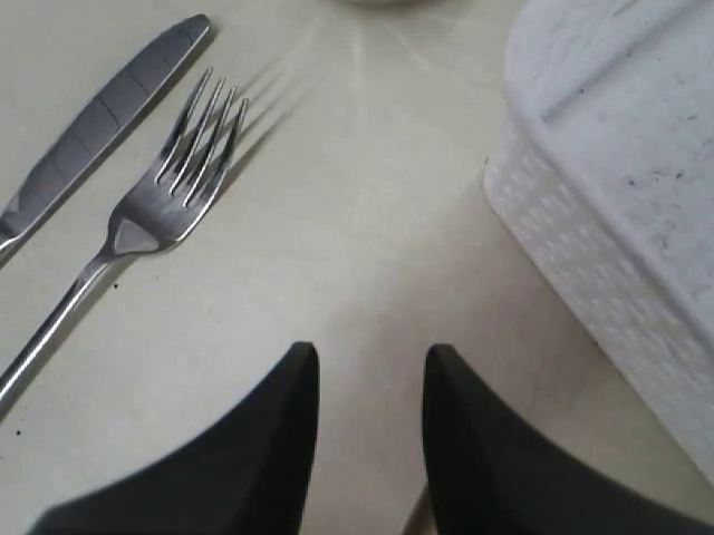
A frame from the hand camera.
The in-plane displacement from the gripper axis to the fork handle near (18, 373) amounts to 11.3 cm left and 3.1 cm down.
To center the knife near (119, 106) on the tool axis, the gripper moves 8.2 cm left and 5.2 cm up.
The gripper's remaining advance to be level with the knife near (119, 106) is 9.7 cm.
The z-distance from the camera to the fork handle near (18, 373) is 18.5 cm.
